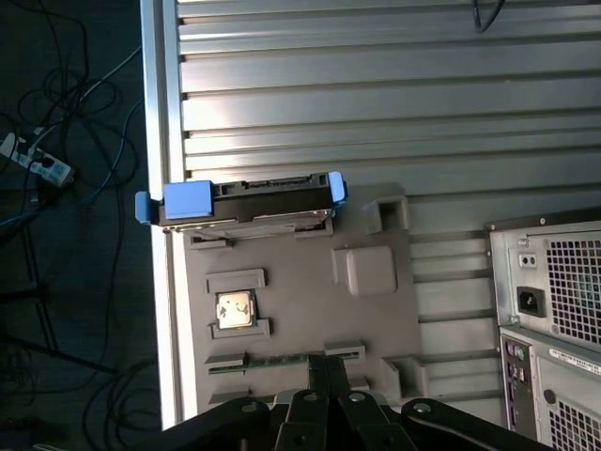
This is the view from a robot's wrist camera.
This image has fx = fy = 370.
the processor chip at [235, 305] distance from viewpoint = 34.4 cm
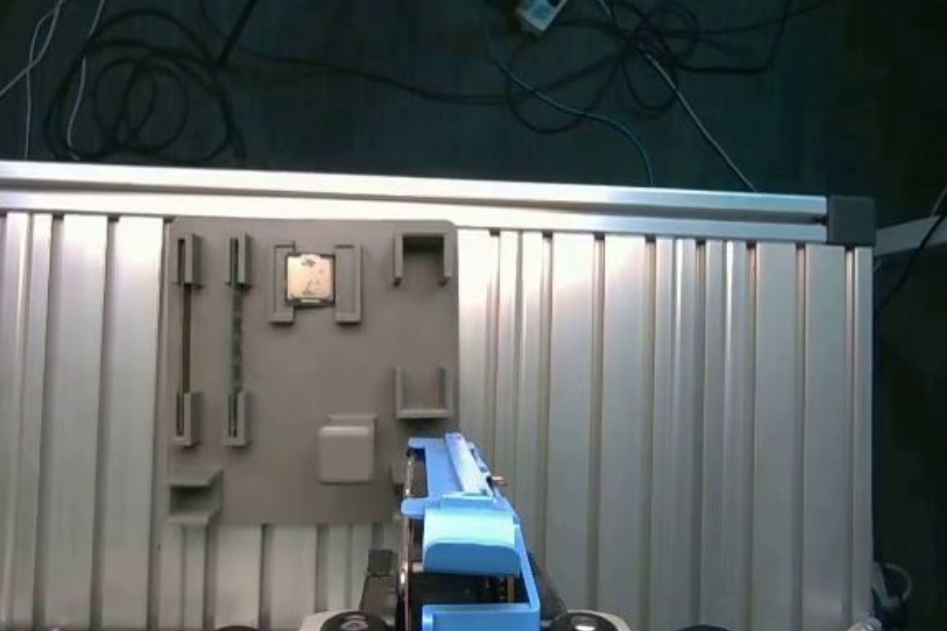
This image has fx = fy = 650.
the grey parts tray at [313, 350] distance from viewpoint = 46.0 cm
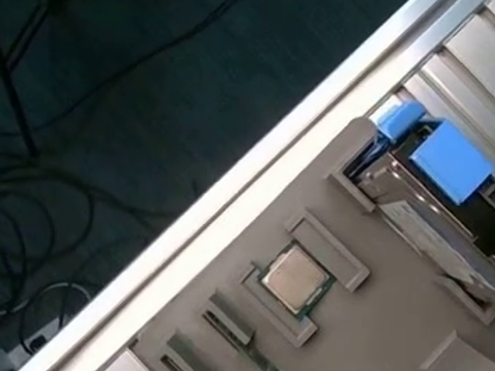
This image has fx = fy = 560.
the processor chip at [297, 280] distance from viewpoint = 34.0 cm
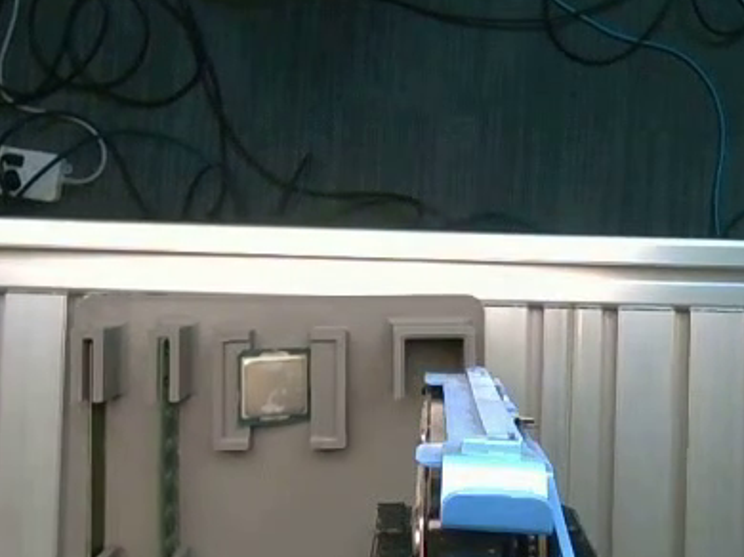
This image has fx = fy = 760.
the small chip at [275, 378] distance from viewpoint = 37.1 cm
